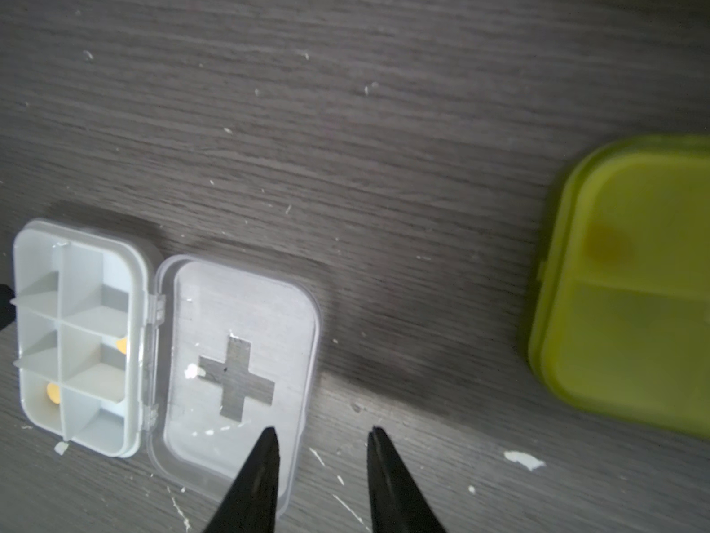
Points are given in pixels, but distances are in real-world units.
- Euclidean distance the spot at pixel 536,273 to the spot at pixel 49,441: 25.9 cm
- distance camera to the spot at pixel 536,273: 10.4 cm
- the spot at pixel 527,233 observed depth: 10.2 cm
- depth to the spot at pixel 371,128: 10.4 cm
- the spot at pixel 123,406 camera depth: 13.1 cm
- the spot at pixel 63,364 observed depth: 12.6 cm
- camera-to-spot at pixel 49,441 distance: 15.9 cm
